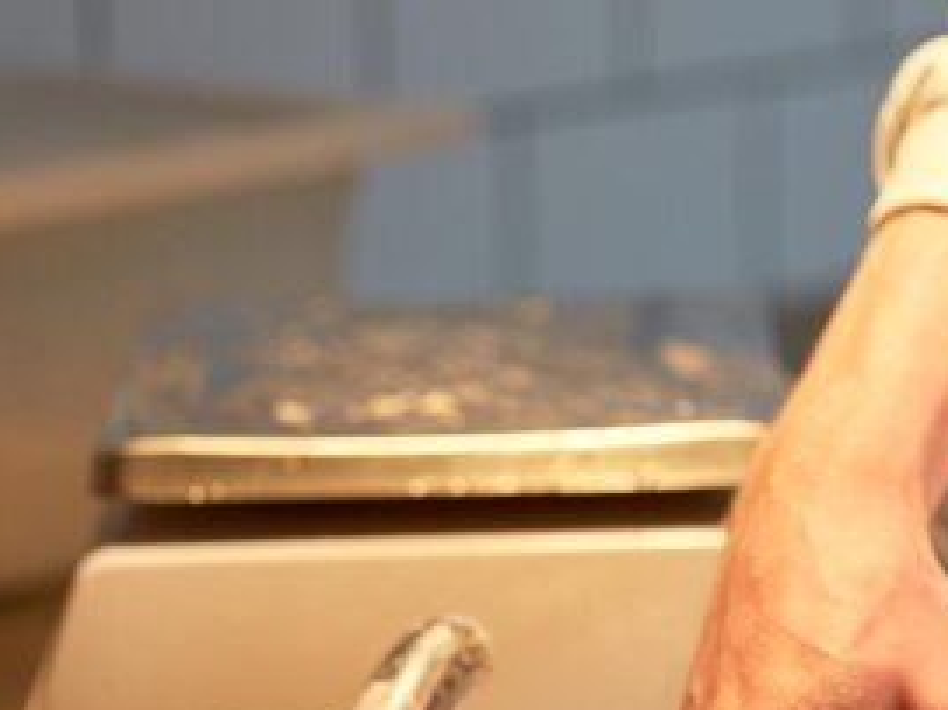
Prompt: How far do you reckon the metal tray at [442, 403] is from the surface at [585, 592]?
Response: 0.09 meters

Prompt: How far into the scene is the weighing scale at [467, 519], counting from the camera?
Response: Its depth is about 1.81 meters.

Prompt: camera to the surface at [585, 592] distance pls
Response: About 1.78 meters.

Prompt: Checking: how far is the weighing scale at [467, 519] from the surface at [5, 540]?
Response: Roughly 0.40 meters in a straight line.

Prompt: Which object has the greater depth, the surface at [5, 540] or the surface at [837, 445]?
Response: The surface at [5, 540] is farther.

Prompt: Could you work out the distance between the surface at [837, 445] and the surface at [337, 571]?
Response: 0.24 meters

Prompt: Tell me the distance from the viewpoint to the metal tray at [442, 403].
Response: About 1.83 meters.

